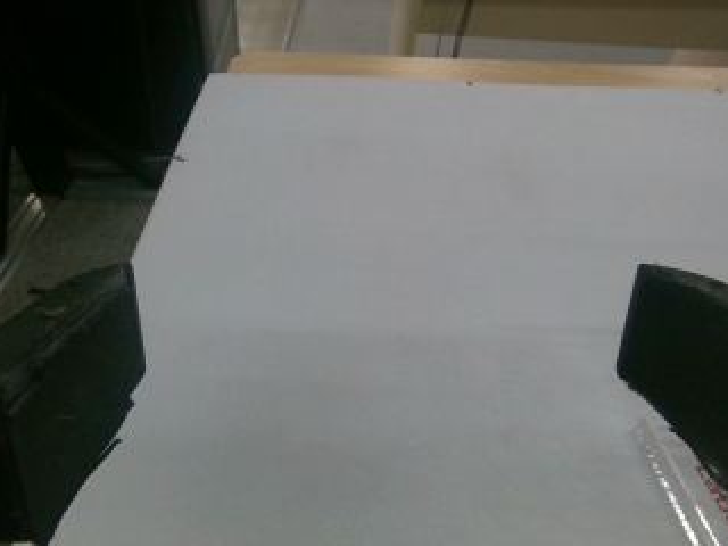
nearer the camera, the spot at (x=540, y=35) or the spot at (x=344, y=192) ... the spot at (x=344, y=192)
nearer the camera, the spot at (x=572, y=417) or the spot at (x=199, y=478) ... the spot at (x=199, y=478)
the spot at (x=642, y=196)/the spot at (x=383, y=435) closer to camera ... the spot at (x=383, y=435)
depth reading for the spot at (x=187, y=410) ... 6.7 inches
